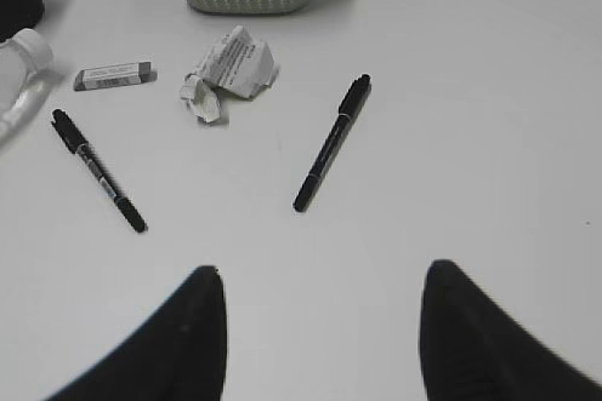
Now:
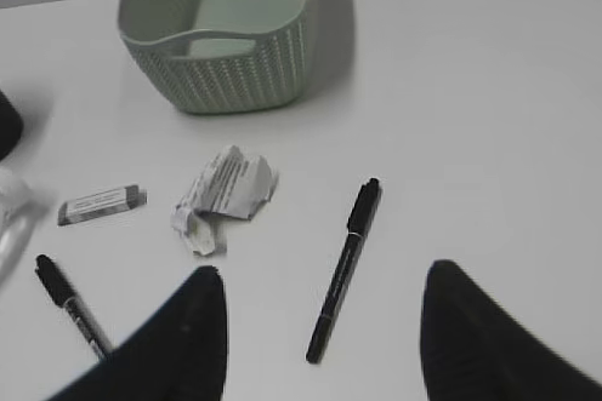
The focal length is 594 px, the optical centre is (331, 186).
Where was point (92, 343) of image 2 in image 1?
[102, 179]
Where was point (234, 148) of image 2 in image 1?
[244, 30]
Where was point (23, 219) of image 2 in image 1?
[41, 83]
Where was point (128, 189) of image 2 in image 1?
[141, 64]
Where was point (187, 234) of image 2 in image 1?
[194, 101]
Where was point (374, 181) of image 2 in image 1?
[365, 76]
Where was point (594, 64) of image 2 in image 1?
[569, 4]
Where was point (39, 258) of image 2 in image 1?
[55, 112]
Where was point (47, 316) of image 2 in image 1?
[61, 161]
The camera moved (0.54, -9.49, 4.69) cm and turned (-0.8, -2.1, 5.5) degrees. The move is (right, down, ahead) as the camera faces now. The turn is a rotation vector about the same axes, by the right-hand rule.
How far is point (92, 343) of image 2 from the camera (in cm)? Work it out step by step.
Same point in image 1: (102, 179)
Lens distortion: small
With the camera's turn undone = (102, 179) rotated by (0.8, 2.1, -5.5) degrees = (127, 192)
Disparity in y = 192 - 343 = -151 px
Pixels from centre = 192 - 186 = 6 px
Depth = (focal length * move down - pixels from centre * move ahead) / disparity = (594 * (-9.49) - 6 * 4.69) / (-151) = (-5637.06 - 28.14) / (-151) = -5665.2 / (-151) = 37.5 cm
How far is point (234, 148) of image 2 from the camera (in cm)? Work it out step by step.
Same point in image 1: (244, 30)
Lens distortion: small
With the camera's turn undone = (244, 30) rotated by (0.8, 2.1, -5.5) degrees = (251, 30)
Disparity in y = 30 - 148 = -118 px
Pixels from centre = 30 - 186 = -156 px
Depth = (focal length * move down - pixels from centre * move ahead) / disparity = (594 * (-9.49) - (-156) * 4.69) / (-118) = (-5637.06 - (-731.64)) / (-118) = -4905.42 / (-118) = 41.6 cm
